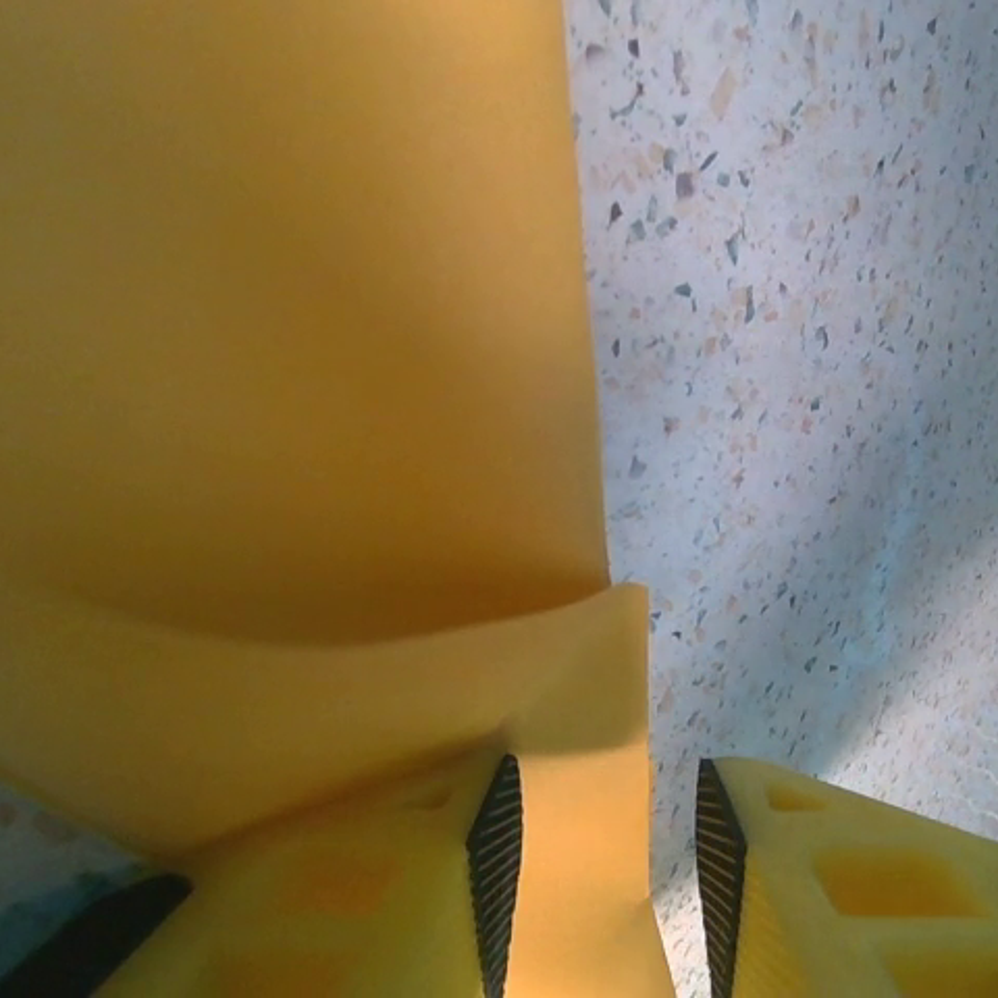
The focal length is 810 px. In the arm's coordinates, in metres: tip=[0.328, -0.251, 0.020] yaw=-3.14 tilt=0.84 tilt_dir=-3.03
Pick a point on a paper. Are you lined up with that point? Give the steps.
Paper: pixel (240, 377)
Spot straight below the gripper: (554, 761)
Error right in the image ≈ -0.029 m
Error up in the image ≈ 0.052 m
Image right, in the arm's axes = (cos(yaw), sin(yaw)) = (cos(-3.14), sin(-3.14)) = (-1.000, -0.002)
Image up, in the arm's axes = (-sin(yaw), cos(yaw)) = (0.002, -1.000)
Move = error right * image right + error up * image up = -0.029 * (-1.000, -0.002) + 0.052 * (0.002, -1.000) = (0.029, -0.052) m
Goal = tip + move = (0.328, -0.251) + (0.029, -0.052) = (0.357, -0.303) m
Distance to move = sqrt(0.029^2 + (-0.052)^2) = 0.060 m
Lined up (within 0.02 m)? 0.060 >= 0.02, so no
